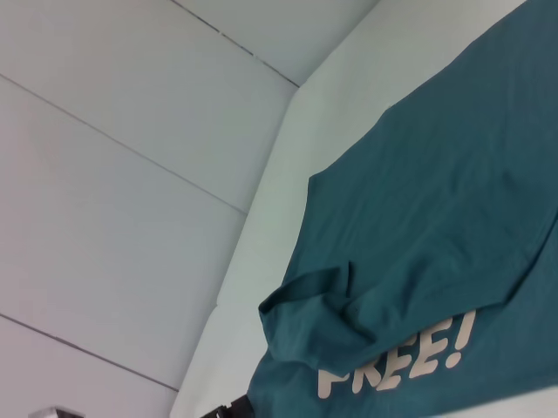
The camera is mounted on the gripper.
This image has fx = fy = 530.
The surface at (541, 256) nearer to the lens than the surface at (286, 270)? Format: JSON
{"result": true}

Give the 3D distance separating the surface at (541, 256) and the surface at (67, 190). I need it in centimeters. Format: JSON
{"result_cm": 84.0}

Guess how far the surface at (493, 184) is from the lens. I need it in centimeters. Format: JSON
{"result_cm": 45.1}

Depth to the surface at (477, 25), please. I need it in centimeters. Format: JSON
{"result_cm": 63.4}

